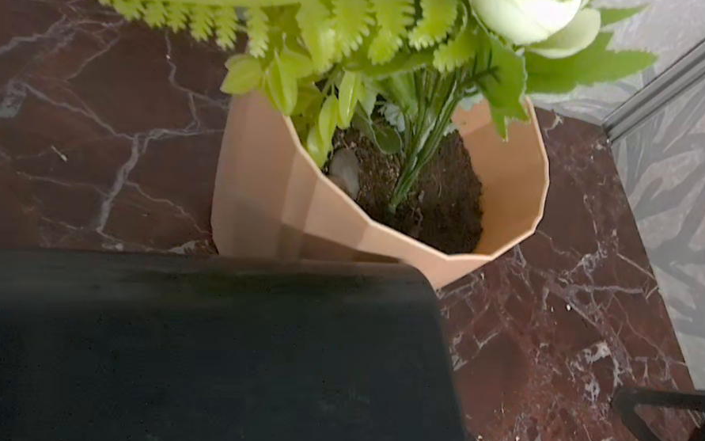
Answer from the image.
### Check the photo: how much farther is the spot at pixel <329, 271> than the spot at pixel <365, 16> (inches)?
2.6

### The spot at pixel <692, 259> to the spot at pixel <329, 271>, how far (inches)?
28.4

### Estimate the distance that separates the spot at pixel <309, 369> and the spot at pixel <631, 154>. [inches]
31.9

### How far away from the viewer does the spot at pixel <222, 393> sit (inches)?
7.4

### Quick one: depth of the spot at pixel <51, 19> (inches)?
17.5

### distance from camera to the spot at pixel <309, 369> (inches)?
8.1

